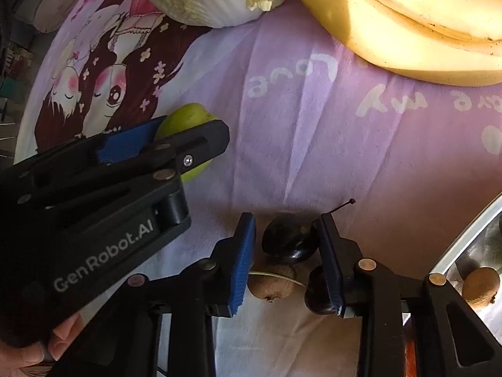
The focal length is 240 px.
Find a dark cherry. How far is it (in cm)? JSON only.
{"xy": [287, 241], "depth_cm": 10.8}
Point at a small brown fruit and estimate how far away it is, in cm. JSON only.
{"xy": [270, 284], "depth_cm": 10.8}
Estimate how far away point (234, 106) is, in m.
0.144
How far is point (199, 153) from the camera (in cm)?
10.5
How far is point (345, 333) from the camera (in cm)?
11.0
